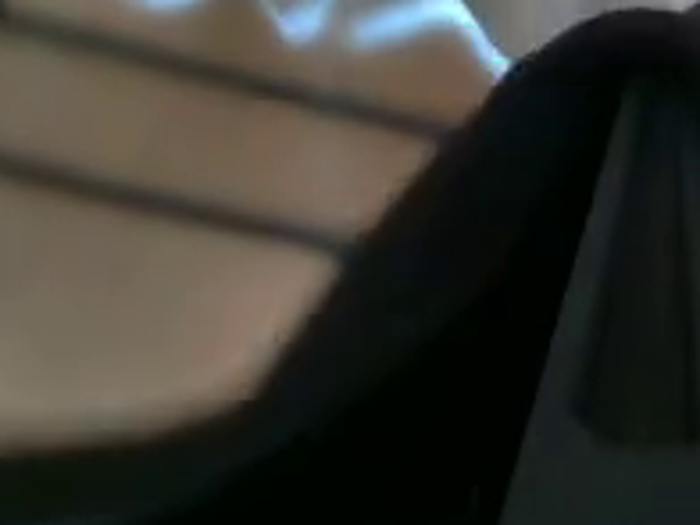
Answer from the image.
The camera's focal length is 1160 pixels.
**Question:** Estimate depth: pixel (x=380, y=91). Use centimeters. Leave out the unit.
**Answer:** 140.1

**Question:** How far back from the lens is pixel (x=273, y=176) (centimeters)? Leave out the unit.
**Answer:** 137.2

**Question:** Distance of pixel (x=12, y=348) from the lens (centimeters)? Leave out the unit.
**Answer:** 132.7

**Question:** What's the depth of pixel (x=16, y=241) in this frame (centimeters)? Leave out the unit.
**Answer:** 136.0

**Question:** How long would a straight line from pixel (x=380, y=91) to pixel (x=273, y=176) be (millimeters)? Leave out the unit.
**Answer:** 160

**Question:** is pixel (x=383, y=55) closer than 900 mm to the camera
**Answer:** No.

